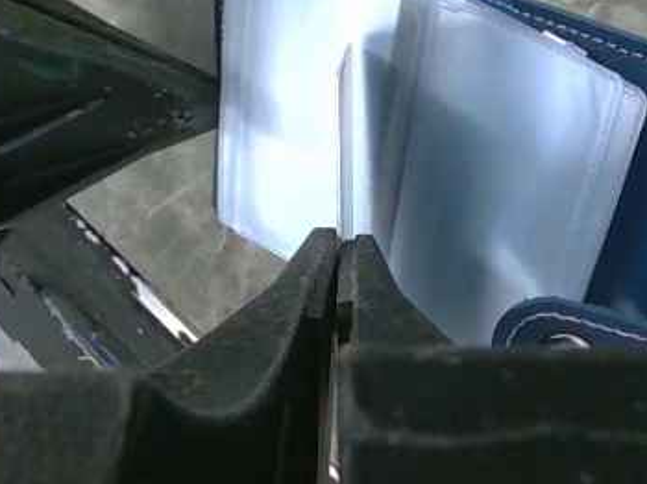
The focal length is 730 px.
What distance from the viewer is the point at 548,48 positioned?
0.149m

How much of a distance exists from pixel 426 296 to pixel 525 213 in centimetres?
4.4

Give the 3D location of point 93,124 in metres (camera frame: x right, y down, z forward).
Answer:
(-0.065, -0.034, 0.208)

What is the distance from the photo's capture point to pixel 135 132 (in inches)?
8.56

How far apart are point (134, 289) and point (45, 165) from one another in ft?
0.423

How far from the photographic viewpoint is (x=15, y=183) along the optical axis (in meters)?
0.204

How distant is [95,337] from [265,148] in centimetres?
19.0

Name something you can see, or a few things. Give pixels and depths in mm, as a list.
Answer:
- open pockets [507,180]: 167 mm

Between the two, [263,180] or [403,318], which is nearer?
[403,318]

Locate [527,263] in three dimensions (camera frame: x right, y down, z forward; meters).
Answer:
(0.048, 0.005, 0.169)

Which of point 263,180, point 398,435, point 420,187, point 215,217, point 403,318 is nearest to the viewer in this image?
point 398,435

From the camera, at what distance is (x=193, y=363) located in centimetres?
8.2

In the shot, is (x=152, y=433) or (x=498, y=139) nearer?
(x=152, y=433)

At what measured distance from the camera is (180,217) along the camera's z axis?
285mm

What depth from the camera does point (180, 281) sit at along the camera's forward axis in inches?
11.87

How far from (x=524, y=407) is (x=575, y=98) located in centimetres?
12.7

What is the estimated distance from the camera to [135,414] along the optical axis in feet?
0.112

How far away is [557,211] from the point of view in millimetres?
159
